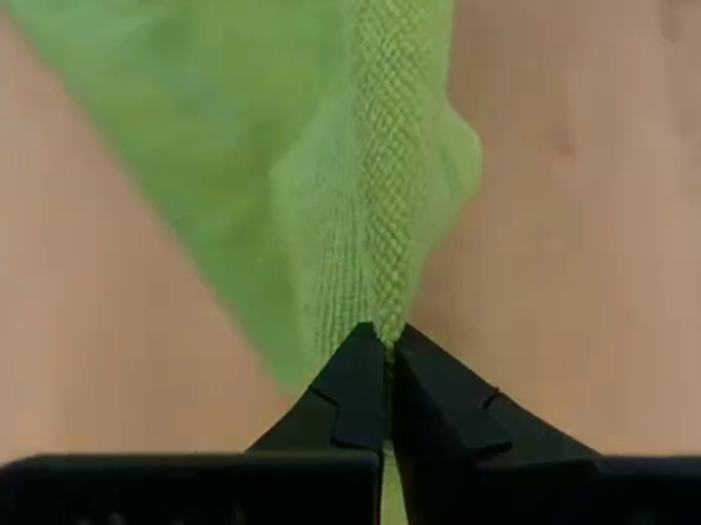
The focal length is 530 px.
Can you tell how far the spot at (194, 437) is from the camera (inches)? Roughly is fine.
~9 inches
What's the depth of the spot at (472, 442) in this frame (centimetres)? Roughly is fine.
~6 centimetres
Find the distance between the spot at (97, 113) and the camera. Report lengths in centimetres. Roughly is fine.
~25 centimetres
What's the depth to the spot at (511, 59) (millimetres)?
~253 millimetres
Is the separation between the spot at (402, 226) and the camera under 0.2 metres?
yep
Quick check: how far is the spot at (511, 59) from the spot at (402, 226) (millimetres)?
~180 millimetres
